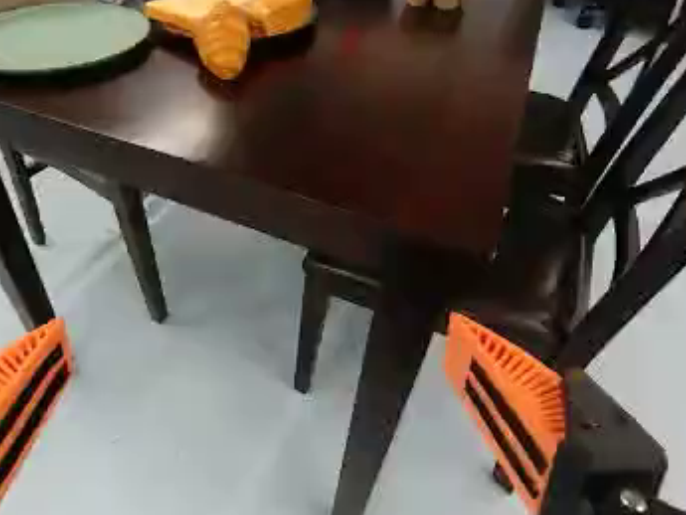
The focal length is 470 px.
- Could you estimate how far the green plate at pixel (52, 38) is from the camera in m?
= 0.562
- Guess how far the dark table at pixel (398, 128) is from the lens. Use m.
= 0.474
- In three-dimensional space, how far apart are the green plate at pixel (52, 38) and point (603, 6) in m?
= 3.314
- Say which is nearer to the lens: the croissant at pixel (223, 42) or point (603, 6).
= croissant at pixel (223, 42)
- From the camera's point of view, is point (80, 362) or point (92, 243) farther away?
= point (92, 243)
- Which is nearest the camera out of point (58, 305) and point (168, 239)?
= point (58, 305)
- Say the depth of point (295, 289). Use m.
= 1.265
